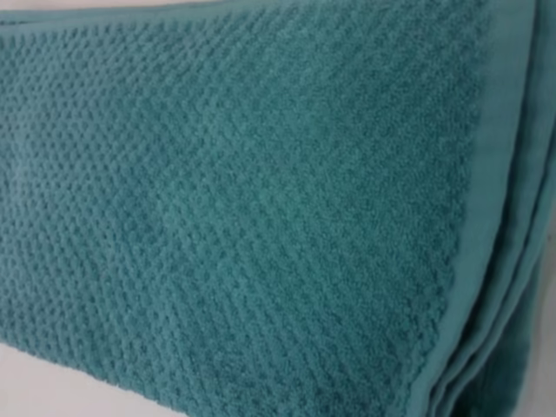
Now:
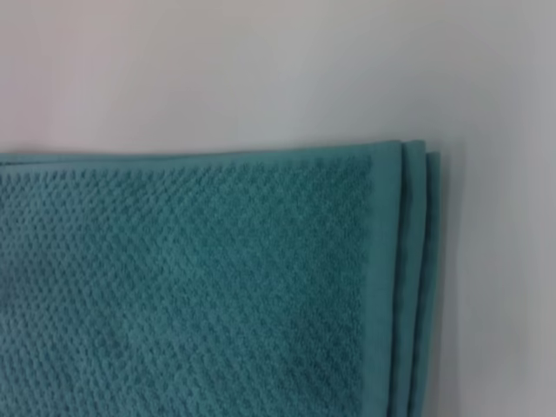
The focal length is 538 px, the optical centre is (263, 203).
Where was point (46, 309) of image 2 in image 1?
[67, 188]
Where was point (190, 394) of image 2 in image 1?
[236, 286]
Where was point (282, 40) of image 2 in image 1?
out of view
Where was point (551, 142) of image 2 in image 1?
out of view
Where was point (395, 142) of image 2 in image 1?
out of view
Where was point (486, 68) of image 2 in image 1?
out of view
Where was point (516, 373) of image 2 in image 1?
out of view
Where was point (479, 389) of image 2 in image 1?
out of view
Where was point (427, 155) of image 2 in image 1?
out of view
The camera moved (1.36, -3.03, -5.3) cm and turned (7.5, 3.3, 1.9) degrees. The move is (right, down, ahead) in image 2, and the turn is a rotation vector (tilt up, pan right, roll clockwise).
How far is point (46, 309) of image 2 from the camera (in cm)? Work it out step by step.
In image 1: (67, 188)
Lens distortion: small
Without the rotation = (67, 188) rotated by (-7.5, -3.3, -1.9) degrees = (31, 266)
Shift in y = 266 - 309 = -43 px
Pixels from centre = 266 - 203 = 63 px
Depth = (focal length * move down - pixels from centre * move ahead) / shift = (538 * (-3.03) - 63 * (-5.3)) / (-43) = (-1630.14 - (-333.9)) / (-43) = -1296.24 / (-43) = 30.1 cm
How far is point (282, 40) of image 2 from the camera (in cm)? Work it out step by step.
In image 1: out of view, so can't triangulate
Depth by eye: about 27.4 cm
